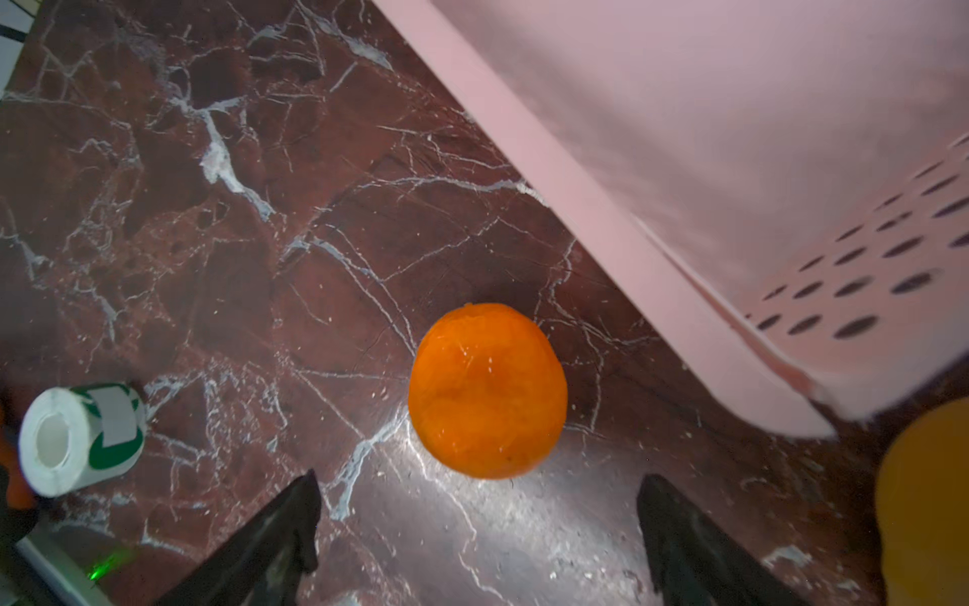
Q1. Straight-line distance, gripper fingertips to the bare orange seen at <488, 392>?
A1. 3.3 centimetres.

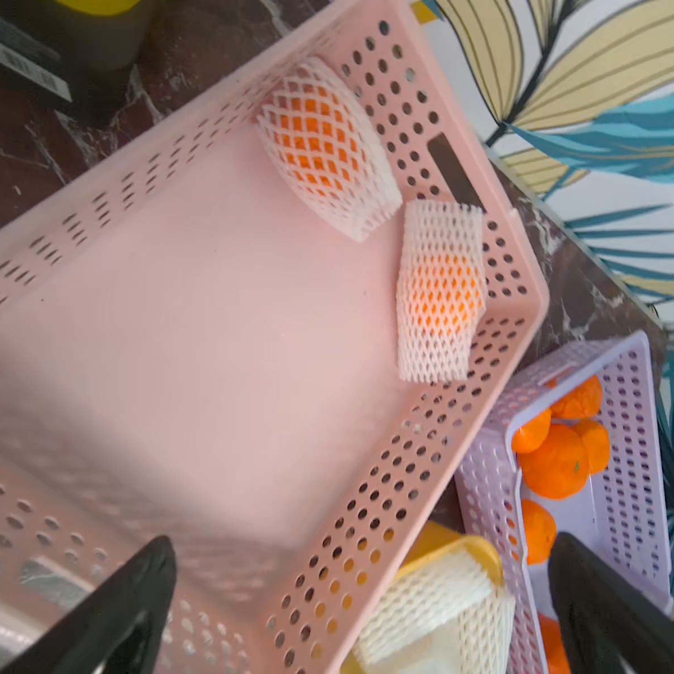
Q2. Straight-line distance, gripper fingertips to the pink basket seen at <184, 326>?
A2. 19.5 centimetres.

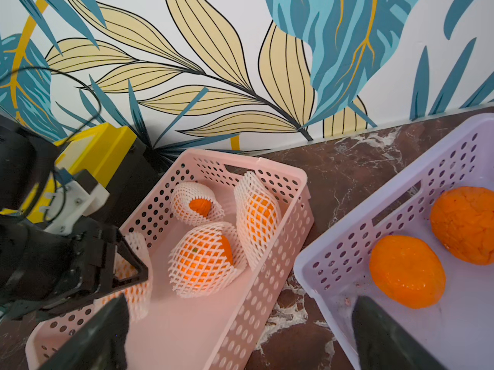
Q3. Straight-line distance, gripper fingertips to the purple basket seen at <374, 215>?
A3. 21.1 centimetres.

